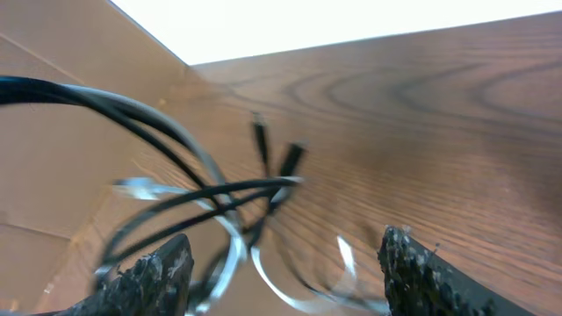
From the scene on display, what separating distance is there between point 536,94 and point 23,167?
3.139 ft

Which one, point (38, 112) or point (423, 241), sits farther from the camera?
point (38, 112)

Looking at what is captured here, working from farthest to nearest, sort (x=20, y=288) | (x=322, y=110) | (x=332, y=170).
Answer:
(x=20, y=288), (x=322, y=110), (x=332, y=170)

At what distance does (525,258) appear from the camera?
22.5cm

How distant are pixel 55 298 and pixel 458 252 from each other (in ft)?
2.878

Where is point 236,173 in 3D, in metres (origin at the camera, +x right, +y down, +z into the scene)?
(-0.072, 0.029, 0.496)

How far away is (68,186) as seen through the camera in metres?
0.747

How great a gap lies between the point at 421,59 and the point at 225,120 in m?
0.383

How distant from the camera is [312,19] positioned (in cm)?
47.6

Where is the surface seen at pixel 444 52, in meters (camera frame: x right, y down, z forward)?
(0.211, -0.133, 0.359)

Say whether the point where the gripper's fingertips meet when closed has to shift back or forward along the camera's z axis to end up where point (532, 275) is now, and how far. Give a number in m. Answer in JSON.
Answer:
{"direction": "forward", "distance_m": 0.124}

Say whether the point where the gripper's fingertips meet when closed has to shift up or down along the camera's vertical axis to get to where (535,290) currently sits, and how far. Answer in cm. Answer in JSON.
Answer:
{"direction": "down", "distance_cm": 6.6}

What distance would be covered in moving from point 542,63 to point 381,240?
0.241 m

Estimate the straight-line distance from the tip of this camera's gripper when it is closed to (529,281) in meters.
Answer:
0.238

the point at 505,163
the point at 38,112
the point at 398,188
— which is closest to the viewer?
the point at 505,163

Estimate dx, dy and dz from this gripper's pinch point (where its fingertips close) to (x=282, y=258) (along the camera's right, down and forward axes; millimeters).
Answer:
(5, 94, 266)

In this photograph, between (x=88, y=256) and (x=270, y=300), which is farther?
(x=88, y=256)

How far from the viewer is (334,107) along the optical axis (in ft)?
1.412

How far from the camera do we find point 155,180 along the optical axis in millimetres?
664

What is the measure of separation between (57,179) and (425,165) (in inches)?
33.20

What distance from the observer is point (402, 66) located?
0.389m

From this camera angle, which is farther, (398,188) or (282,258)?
(282,258)

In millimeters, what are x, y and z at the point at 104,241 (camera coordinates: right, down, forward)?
(-415, 204, 676)

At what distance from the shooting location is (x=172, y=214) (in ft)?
1.827

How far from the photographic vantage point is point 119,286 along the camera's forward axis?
0.061 metres

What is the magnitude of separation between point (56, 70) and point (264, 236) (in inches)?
26.59

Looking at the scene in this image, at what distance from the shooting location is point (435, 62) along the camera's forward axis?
1.178 ft
